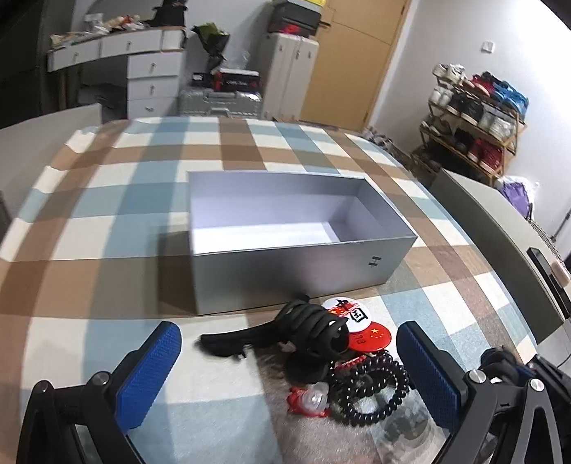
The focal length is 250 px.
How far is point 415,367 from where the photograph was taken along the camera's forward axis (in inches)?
3.18

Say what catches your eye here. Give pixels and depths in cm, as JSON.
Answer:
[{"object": "bench", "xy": [83, 259], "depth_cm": 17.5}]

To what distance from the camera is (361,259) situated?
18.9 centimetres

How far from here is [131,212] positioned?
0.769ft

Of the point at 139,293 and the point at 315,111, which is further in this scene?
the point at 315,111

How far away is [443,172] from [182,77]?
1553 mm

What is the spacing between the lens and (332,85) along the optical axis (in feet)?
6.437

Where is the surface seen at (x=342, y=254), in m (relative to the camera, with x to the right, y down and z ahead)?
(0.040, 0.015, 0.176)

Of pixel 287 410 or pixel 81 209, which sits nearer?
pixel 287 410

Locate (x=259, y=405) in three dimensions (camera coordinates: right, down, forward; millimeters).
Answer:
(-17, 108, 131)

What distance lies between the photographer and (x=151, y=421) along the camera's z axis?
10.4 cm

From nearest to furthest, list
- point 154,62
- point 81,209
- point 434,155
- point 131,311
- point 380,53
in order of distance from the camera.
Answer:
point 131,311 → point 81,209 → point 154,62 → point 434,155 → point 380,53

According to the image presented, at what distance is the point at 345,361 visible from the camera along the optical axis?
5.99 inches

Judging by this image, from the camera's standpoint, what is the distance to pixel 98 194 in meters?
0.246

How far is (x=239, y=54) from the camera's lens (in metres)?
1.587

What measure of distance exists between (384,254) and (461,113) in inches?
58.87

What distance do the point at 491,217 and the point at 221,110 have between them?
51.81 inches

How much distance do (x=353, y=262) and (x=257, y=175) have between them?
112 millimetres
